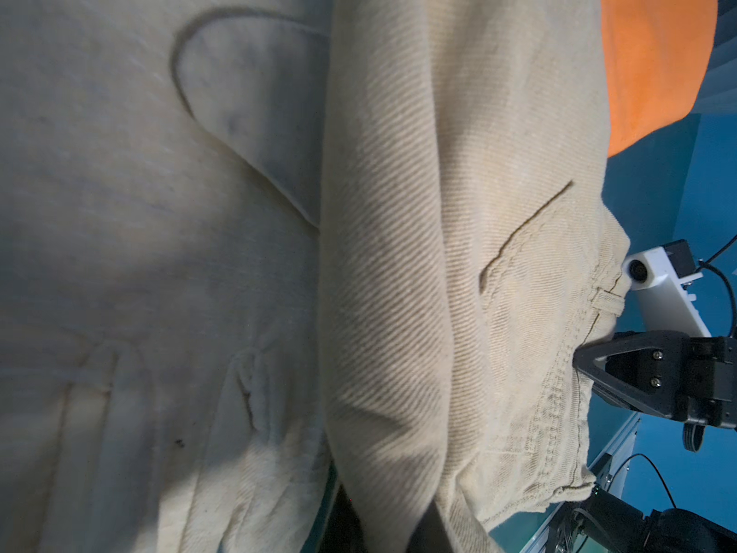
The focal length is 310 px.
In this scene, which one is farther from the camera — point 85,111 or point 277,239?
point 277,239

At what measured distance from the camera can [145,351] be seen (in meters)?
0.090

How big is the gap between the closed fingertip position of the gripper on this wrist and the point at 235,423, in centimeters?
5.4

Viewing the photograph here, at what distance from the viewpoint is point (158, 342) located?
0.091 meters

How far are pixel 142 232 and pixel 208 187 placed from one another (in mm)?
19

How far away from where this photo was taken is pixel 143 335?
3.51 inches

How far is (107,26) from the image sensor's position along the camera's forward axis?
0.239ft

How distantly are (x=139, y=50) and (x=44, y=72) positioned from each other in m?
0.018

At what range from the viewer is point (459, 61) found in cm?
8.7

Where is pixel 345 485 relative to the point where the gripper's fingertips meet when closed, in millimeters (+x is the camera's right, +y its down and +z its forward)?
(-13, -7, -22)

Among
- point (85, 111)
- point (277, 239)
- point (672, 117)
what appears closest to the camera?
point (85, 111)

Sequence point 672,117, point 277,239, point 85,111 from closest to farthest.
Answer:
1. point 85,111
2. point 277,239
3. point 672,117

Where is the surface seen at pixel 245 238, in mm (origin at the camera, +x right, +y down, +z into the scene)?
(-36, -10, 96)

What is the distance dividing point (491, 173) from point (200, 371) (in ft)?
0.355

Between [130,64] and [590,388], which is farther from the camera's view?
[590,388]

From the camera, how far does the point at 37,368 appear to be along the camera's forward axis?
79 mm

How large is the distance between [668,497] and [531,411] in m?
0.664

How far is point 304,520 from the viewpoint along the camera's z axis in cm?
13.0

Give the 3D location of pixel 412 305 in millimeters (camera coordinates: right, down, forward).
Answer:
(11, 7, 74)

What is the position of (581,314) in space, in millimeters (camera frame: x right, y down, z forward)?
(174, 29, 237)

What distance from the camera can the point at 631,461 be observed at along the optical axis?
58.8cm

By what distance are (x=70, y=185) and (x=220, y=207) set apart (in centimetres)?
3.0

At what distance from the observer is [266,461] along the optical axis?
0.384 feet

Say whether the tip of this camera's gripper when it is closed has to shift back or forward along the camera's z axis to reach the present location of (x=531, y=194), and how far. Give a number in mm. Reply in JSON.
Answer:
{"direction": "forward", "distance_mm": 30}

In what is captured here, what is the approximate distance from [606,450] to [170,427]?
61.4 centimetres

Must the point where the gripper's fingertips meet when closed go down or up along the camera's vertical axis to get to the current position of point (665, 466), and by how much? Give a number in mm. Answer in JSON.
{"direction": "down", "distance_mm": 292}

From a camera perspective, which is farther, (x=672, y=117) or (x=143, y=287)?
(x=672, y=117)
